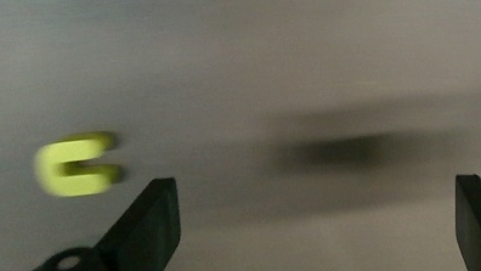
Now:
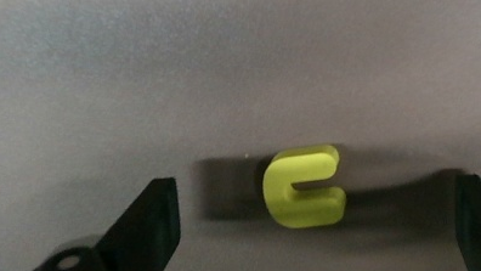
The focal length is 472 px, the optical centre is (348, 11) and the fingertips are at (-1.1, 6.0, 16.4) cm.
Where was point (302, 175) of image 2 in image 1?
[69, 157]
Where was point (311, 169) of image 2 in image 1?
[76, 152]
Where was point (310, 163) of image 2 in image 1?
[75, 147]
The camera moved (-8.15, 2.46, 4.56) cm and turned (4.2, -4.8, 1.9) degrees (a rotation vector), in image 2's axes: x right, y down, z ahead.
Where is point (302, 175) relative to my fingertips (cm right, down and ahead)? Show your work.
Same point in image 1: (69, 157)
Lens distortion: small
Corrected for the turn = (69, 157) rotated by (-4.2, 4.8, -1.9) degrees = (119, 197)
Disparity in x = 119 - 302 = -183 px
Pixels from centre = 119 - 348 = -229 px
Depth = (focal length * move right - pixels from centre * move ahead) / disparity = (472 * (-8.15) - (-229) * 4.56) / (-183) = (-3846.8 - (-1044.24)) / (-183) = -2802.56 / (-183) = 15.3 cm
Right of the camera = (x - centre x) * depth / focal length = (302 - 348) * 15.3 / 472 = -1.5 cm
Down from the camera = (y - centre y) * depth / focal length = (175 - 11) * 15.3 / 472 = 5.3 cm
From the fingertips = (right, down, depth) - fingertips = (-1.5, 5.3, 15.3) - (-1.1, 6.0, 16.4) = (-0.4, -0.7, -1.1) cm
Between the fingers? yes
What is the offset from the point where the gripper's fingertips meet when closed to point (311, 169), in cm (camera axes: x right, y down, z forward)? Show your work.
Same point in image 1: (76, 152)
Lens distortion: small
Corrected for the turn = (76, 152) rotated by (-4.2, 4.8, -1.9) degrees = (126, 192)
Disparity in x = 126 - 311 = -185 px
Pixels from centre = 126 - 348 = -222 px
Depth = (focal length * move right - pixels from centre * move ahead) / disparity = (472 * (-8.15) - (-222) * 4.56) / (-185) = (-3846.8 - (-1012.32)) / (-185) = -2834.48 / (-185) = 15.3 cm
Right of the camera = (x - centre x) * depth / focal length = (311 - 348) * 15.3 / 472 = -1.2 cm
Down from the camera = (y - centre y) * depth / focal length = (169 - 11) * 15.3 / 472 = 5.1 cm
From the fingertips = (right, down, depth) - fingertips = (-1.2, 5.1, 15.3) - (-1.1, 6.0, 16.4) = (-0.1, -0.9, -1.1) cm
Between the fingers? yes
